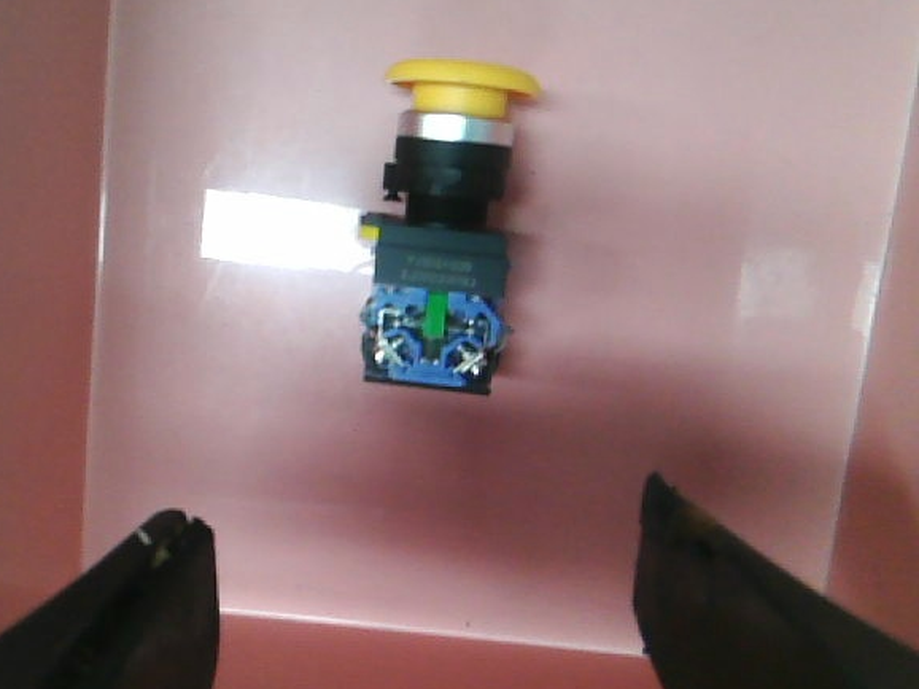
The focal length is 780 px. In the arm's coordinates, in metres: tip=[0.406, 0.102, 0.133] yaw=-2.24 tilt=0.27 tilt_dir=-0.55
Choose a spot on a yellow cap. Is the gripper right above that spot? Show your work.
Yellow cap: pixel (465, 88)
Where the gripper would land: (433, 424)
Offset right in the image ~ 0.010 m
Offset up in the image ~ 0.086 m
Image right, in the arm's axes = (cos(yaw), sin(yaw)) = (cos(-2.24), sin(-2.24)) = (-0.620, -0.784)
Image up, in the arm's axes = (-sin(yaw), cos(yaw)) = (0.784, -0.620)
Move = offset right * image right + offset up * image up = 0.010 * (-0.620, -0.784) + 0.086 * (0.784, -0.620) = (0.061, -0.061) m
New position = tip + move = (0.406, 0.102) + (0.061, -0.061) = (0.467, 0.041) m
Distance to move = sqrt(0.061**2 + (-0.061)**2) = 0.086 m
Lined up (within 0.02 m)? 0.086 >= 0.02, so no
